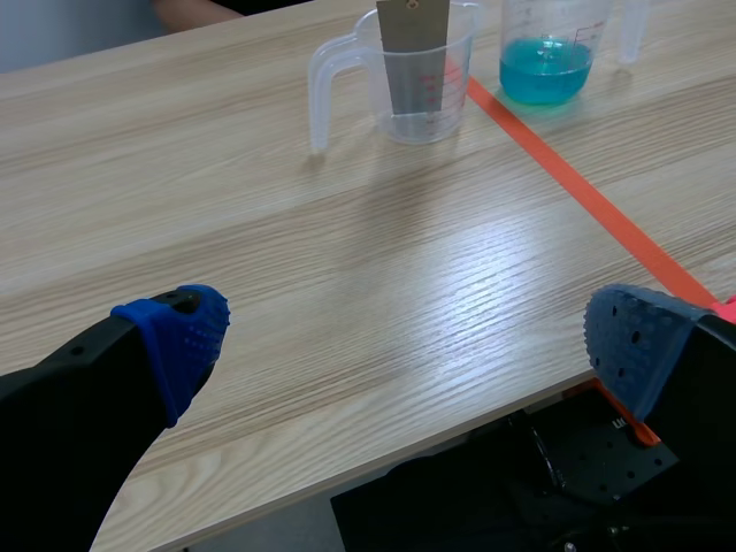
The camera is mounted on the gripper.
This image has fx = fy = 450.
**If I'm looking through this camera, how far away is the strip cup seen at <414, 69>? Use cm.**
32.0 centimeters

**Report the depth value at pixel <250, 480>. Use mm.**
228 millimeters

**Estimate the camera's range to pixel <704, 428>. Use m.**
0.078 meters

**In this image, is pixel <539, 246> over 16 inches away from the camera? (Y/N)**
N

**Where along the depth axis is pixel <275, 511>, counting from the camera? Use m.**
0.229 meters

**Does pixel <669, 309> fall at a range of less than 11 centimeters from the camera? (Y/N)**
Y

